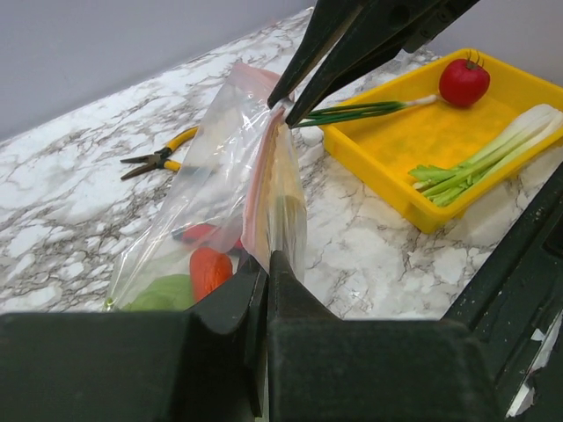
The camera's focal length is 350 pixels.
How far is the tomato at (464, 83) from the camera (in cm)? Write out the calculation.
Physical size: about 7.9 cm
Endpoints: (442, 73), (484, 93)
Apparent size = sqrt((484 - 442)^2 + (93 - 73)^2) = 47 px
Depth = focal length * physical size / apparent size = 350 * 7.9 / 47 = 58.8 cm
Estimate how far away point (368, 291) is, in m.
0.405
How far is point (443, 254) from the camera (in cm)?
43.4
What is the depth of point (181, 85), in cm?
70.3
